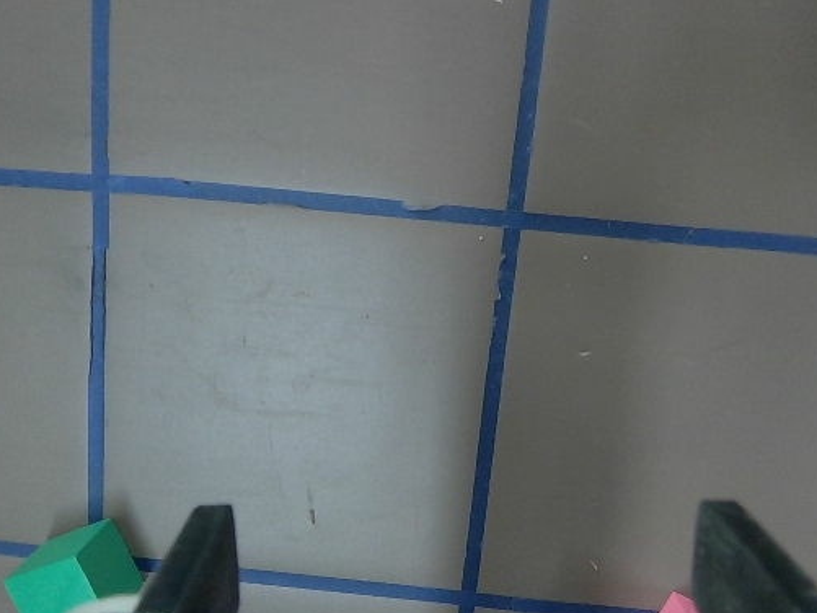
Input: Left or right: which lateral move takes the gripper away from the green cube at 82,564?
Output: Right.
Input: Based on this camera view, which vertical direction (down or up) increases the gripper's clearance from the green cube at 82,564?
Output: Up.
